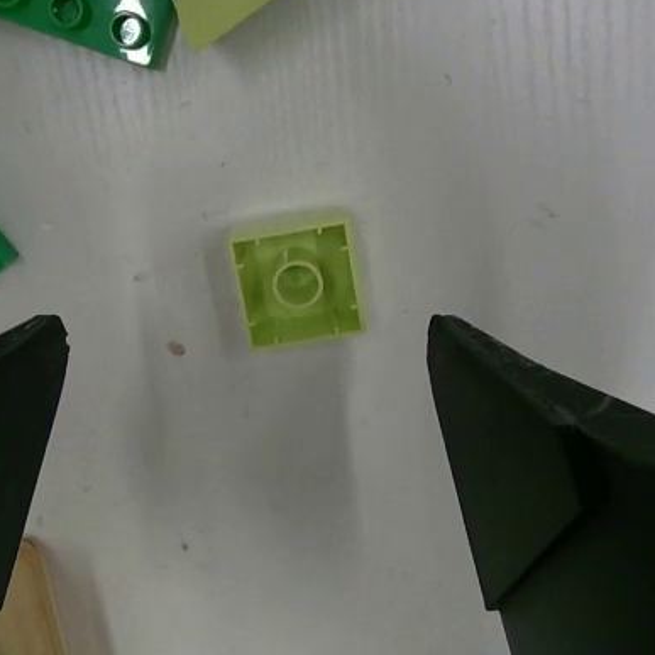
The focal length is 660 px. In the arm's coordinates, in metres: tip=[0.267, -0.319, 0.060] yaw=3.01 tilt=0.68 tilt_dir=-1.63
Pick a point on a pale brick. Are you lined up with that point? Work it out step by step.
Pale brick: pixel (297, 283)
Spot straight below the gripper: (252, 295)
Offset right in the picture ≈ 0.013 m
Offset up in the picture ≈ 0.004 m
Picture right, in the arm's axes = (cos(yaw), sin(yaw)) = (cos(3.01), sin(3.01)) = (-0.991, 0.131)
Picture up, in the arm's axes = (-sin(yaw), cos(yaw)) = (-0.131, -0.991)
Move = offset right × picture right + offset up × picture up = 0.013 × (-0.991, 0.131) + 0.004 × (-0.131, -0.991) = (-0.013, -0.002) m
New position = tip + move = (0.267, -0.319) + (-0.013, -0.002) = (0.254, -0.321) m
Distance to move = √((-0.013)² + (-0.002)²) = 0.013 m
Lined up (within 0.02 m)? 0.013 < 0.02, so yes
